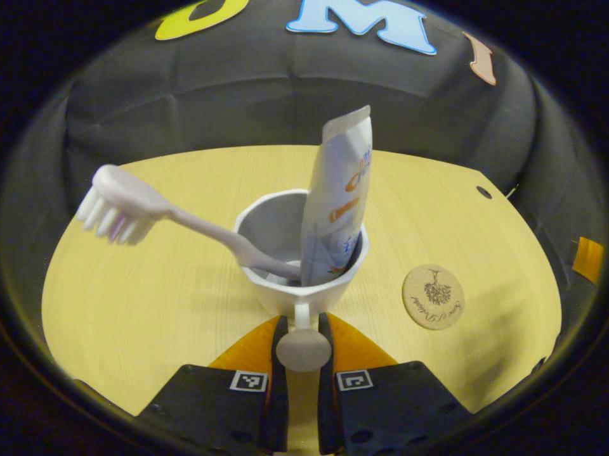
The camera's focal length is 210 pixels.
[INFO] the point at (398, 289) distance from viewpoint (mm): 183
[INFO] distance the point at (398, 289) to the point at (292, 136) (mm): 447
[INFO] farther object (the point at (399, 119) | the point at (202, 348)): point at (399, 119)
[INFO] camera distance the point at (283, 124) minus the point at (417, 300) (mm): 260
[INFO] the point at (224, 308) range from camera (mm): 162
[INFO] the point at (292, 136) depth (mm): 458
